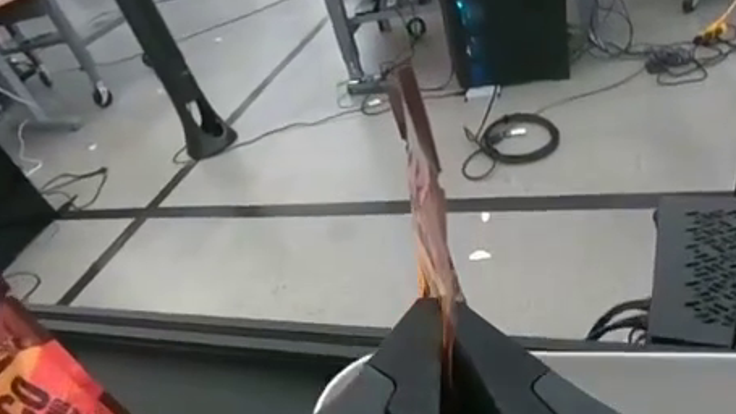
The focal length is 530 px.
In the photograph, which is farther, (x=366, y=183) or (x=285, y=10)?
(x=285, y=10)

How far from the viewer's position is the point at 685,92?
1845 millimetres

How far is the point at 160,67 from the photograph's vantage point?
2.356 meters

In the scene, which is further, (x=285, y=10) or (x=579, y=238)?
(x=285, y=10)

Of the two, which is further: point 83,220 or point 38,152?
point 38,152

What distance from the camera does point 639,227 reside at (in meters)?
1.402

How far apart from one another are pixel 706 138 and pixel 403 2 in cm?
151.6

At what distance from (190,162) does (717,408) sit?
2.563m

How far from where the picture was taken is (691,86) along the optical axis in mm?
1872

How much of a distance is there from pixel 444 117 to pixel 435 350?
7.082 ft

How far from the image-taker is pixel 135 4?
2208 millimetres

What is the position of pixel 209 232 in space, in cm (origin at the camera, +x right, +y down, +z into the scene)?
(-59.2, 9.5, 199.4)

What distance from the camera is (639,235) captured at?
1.376 metres

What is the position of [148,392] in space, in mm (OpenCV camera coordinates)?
(-127, 107, 305)

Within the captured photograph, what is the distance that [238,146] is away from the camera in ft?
8.182

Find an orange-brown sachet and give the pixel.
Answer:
(424, 211)

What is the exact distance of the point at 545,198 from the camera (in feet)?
5.267

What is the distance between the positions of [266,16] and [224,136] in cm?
190.8
